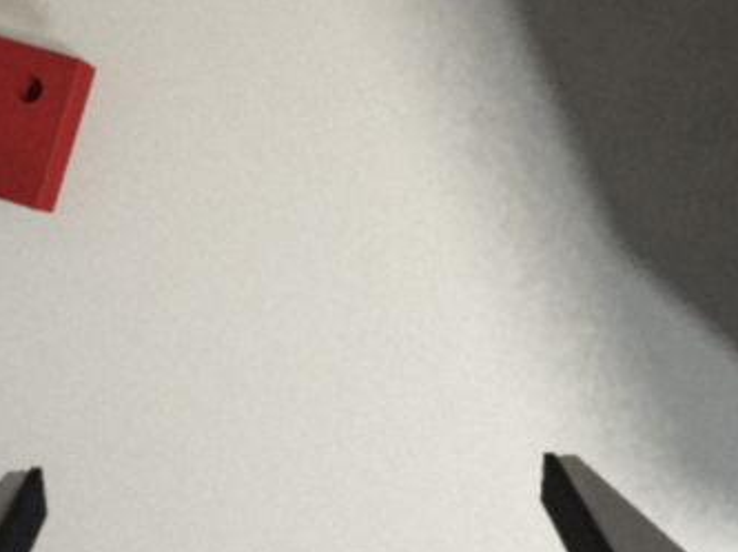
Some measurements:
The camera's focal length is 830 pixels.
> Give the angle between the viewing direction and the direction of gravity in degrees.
~2°
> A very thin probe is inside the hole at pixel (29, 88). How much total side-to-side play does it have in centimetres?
~1.3 cm
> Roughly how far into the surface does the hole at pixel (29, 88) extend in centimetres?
~1.1 cm
